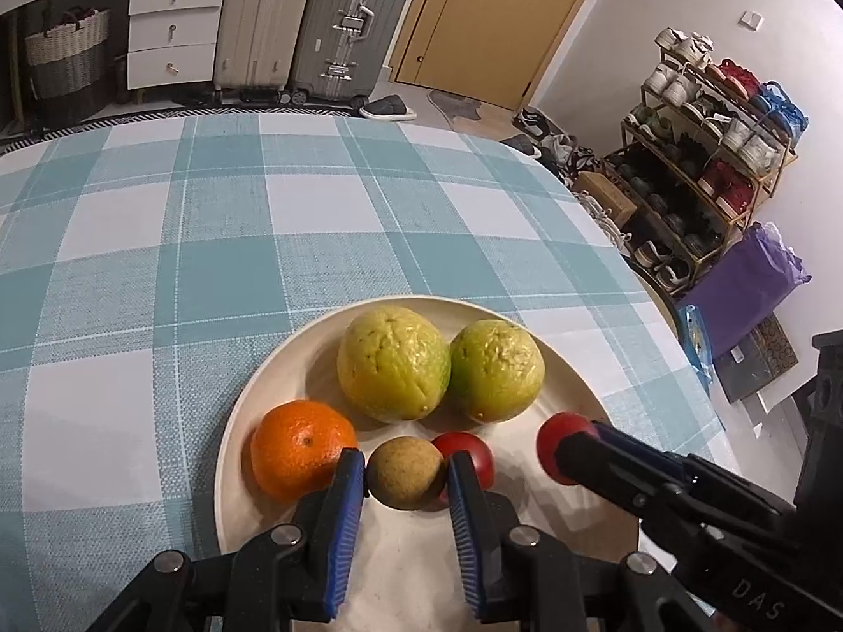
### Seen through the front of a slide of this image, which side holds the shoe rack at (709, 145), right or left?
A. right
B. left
A. right

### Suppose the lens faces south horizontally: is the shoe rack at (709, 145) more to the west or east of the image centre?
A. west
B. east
A. west

